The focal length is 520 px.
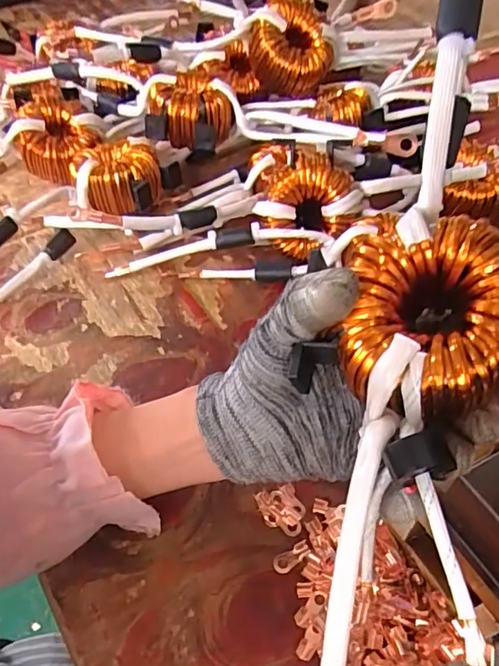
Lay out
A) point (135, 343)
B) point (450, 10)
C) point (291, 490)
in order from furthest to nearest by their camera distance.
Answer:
point (135, 343) > point (291, 490) > point (450, 10)

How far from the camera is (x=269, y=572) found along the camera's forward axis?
294mm

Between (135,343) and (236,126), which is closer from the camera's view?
(135,343)

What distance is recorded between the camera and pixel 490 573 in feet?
0.77

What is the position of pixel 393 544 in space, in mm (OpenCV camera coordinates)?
(87, 129, 298)

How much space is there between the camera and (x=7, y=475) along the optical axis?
0.27m

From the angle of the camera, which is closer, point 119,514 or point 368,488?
point 368,488

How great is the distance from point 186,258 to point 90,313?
96 mm

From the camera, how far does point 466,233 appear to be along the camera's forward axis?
0.21m

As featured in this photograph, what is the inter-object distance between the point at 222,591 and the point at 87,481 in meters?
0.11

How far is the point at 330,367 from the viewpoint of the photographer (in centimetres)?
24.6

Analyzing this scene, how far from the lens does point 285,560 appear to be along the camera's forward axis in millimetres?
299

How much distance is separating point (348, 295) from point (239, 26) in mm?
426

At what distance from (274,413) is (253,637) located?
13.6 centimetres

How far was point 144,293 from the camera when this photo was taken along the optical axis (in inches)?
18.18

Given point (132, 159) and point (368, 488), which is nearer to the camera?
point (368, 488)

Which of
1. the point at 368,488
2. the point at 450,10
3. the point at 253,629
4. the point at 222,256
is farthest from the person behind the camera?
the point at 222,256

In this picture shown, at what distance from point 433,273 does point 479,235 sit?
0.02 meters

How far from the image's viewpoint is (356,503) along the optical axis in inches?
7.44

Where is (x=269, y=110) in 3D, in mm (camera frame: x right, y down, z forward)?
(18, -187, 514)

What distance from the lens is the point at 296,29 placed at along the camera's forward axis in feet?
1.75

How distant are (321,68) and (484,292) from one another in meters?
0.41

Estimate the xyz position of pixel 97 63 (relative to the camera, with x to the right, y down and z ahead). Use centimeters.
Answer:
(-14.2, -24.1, 54.8)
